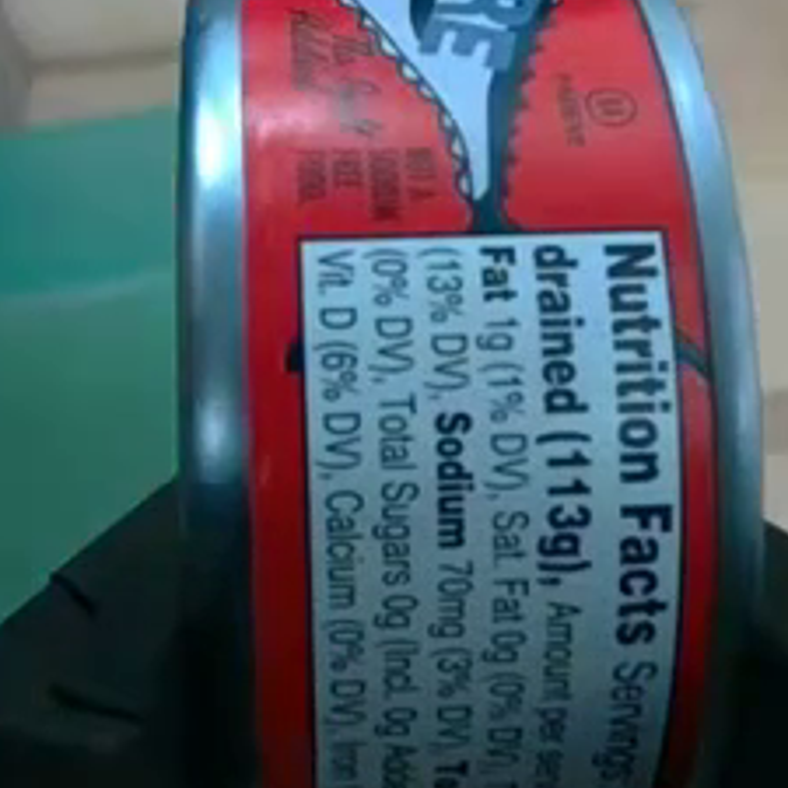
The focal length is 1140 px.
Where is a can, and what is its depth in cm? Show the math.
Pixel: (471, 401)
Edge pixels: (184, 420), (758, 404)
Size in pixels = √((758 − 184)² + (420 − 404)²) = 574 px
True size ≈ 3.4 cm
Depth = focal length × true size ÷ size in pixels = 1140 × 3.4 ÷ 574 = 6.8 cm
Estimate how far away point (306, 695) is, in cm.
6.7
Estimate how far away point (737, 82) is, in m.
0.26
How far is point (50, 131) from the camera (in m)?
0.24
